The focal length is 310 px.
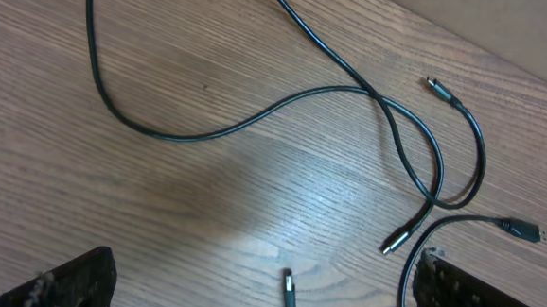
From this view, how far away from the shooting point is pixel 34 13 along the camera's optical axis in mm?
253

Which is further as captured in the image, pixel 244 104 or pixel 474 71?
pixel 474 71

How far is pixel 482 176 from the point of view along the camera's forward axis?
293 mm

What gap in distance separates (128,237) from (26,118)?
128 mm

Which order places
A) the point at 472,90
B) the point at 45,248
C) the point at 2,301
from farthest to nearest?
1. the point at 472,90
2. the point at 45,248
3. the point at 2,301

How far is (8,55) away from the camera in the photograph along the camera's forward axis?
0.815 ft

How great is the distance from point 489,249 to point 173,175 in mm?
304

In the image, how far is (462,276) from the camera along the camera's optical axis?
0.251 ft

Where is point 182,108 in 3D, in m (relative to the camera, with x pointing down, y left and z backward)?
(-0.039, 0.079, -0.264)

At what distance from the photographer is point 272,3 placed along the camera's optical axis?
0.279 metres

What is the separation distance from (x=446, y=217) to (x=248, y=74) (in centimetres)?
22.7

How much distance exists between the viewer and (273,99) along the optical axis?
0.900ft

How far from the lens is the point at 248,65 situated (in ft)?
0.897

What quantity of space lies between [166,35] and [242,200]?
15.8 centimetres

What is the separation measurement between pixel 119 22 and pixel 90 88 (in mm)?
62

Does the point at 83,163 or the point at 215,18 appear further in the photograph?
the point at 215,18

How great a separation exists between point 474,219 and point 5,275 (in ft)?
1.349

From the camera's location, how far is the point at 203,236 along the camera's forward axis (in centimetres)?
26.1

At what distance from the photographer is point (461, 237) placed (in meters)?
0.291

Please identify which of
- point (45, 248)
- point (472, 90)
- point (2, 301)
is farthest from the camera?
point (472, 90)

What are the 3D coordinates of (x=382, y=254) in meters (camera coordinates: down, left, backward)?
(0.093, -0.100, -0.280)

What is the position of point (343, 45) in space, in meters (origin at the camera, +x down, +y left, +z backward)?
(-0.099, -0.064, -0.286)

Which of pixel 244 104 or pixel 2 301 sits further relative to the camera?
pixel 244 104
